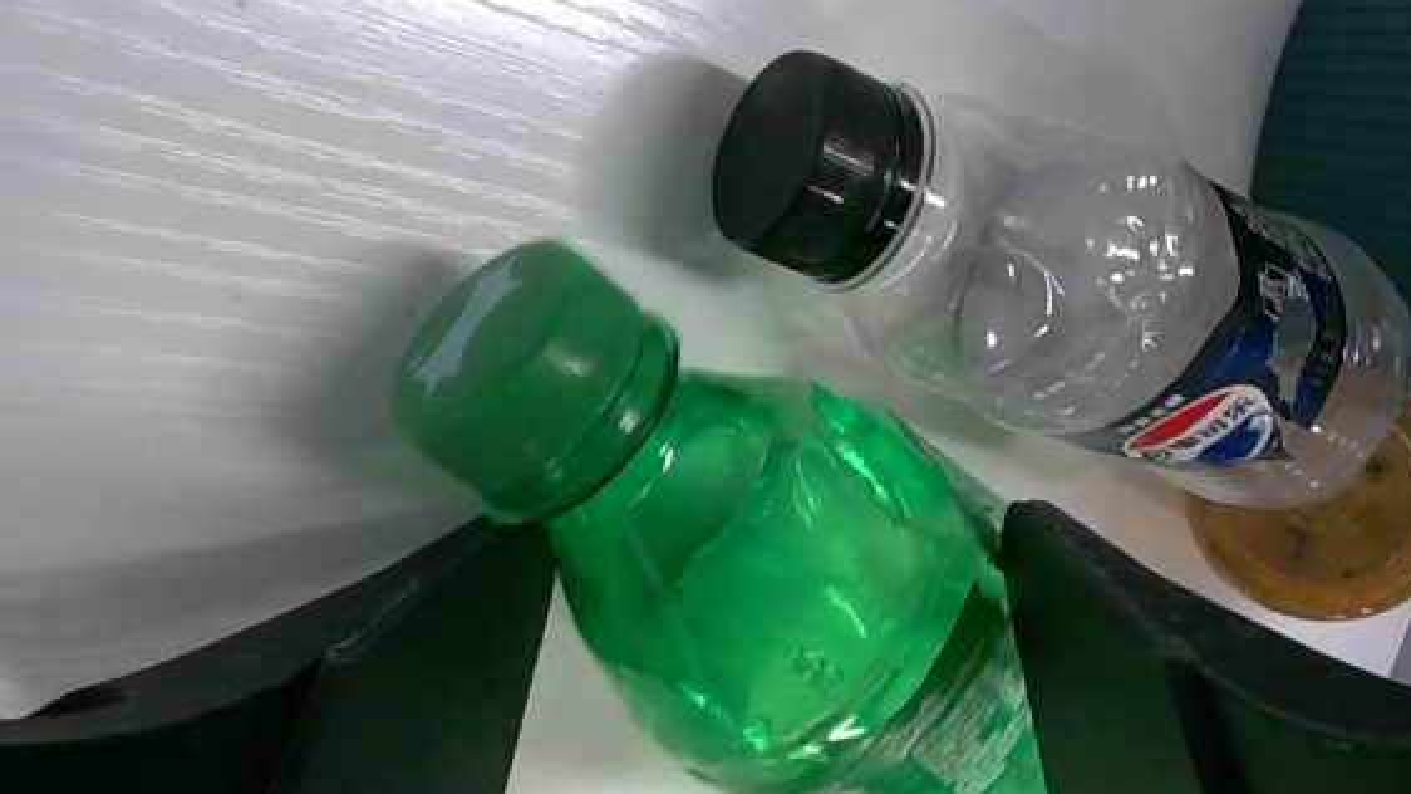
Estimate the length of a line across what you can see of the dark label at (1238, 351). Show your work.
Actual size ≈ 4.9 cm
Opposite edges: (1171, 466), (1307, 235)
Size in pixels = √((1307 − 1171)² + (466 − 235)²) = 268 px
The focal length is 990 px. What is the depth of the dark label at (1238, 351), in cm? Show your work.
Depth = focal length × actual size ÷ size in pixels = 990 × 4.9 ÷ 268 = 18.1 cm
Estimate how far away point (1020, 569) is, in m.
0.138
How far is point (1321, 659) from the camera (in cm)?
8.6
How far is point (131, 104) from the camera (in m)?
0.104
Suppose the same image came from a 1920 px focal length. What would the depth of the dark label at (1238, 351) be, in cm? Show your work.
Depth = focal length × actual size ÷ size in pixels = 1920 × 4.9 ÷ 268 = 35.1 cm
